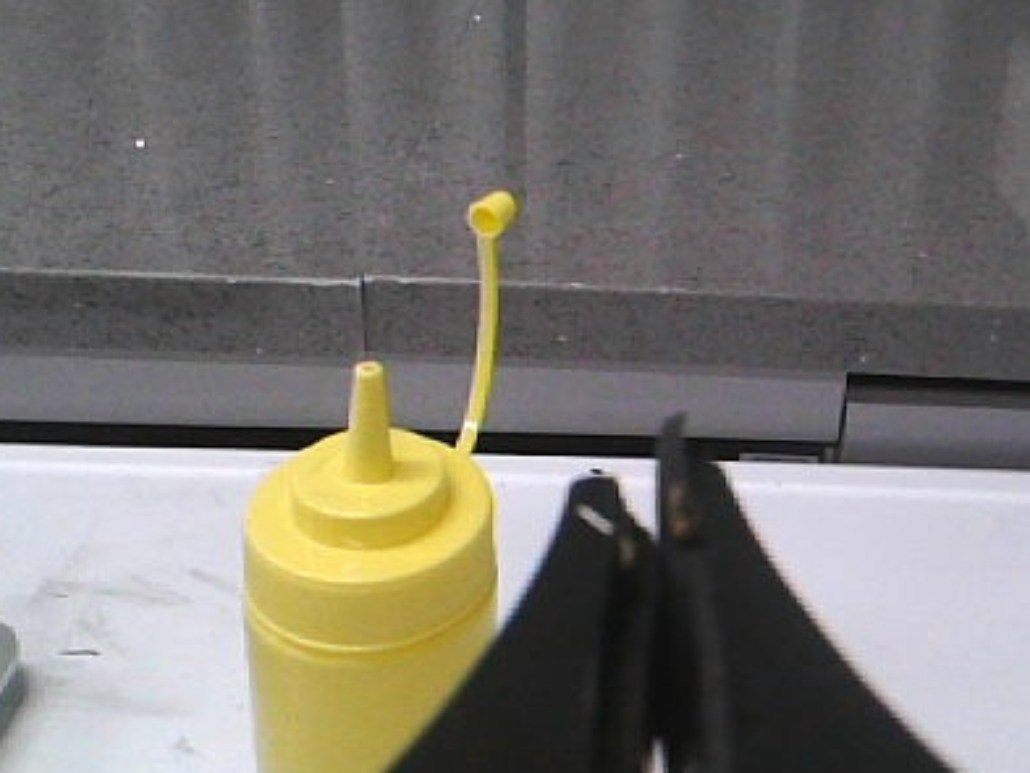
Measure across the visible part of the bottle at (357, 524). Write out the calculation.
True span ~ 5.8 cm
Endpoints: (248, 519), (491, 531)
Apparent span = sqrt((491 - 248)**2 + (531 - 519)**2) = 243 px
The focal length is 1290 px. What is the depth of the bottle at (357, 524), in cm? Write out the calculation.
Depth = focal length * true span / apparent span = 1290 * 5.8 / 243 = 30.8 cm
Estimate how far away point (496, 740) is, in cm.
7.3
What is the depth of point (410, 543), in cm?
30.7
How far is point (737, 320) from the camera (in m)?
0.585
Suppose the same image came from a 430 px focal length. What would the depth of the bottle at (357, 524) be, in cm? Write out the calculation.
Depth = focal length * true span / apparent span = 430 * 5.8 / 243 = 10.3 cm
